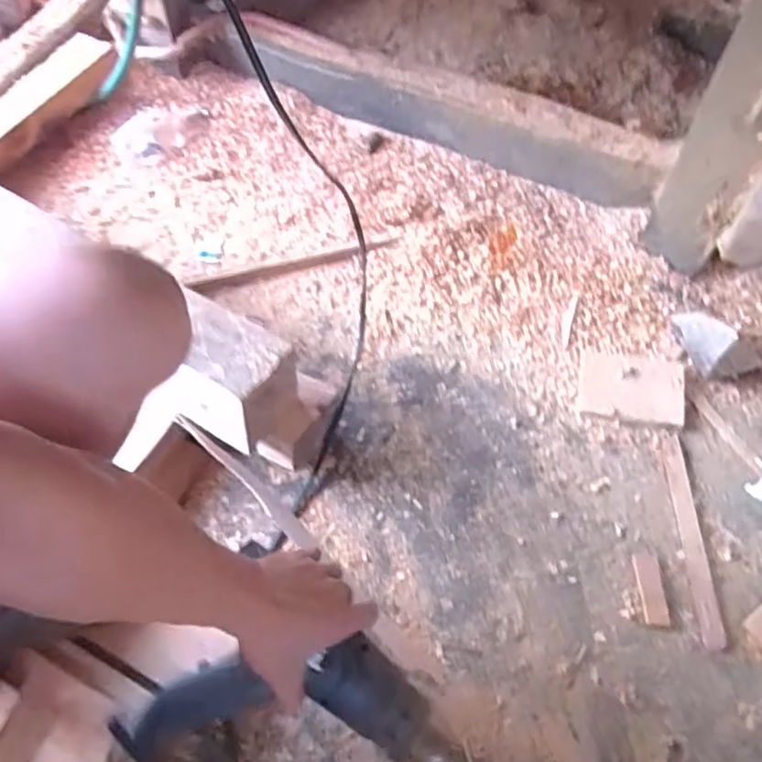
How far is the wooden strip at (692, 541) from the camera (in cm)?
70.1
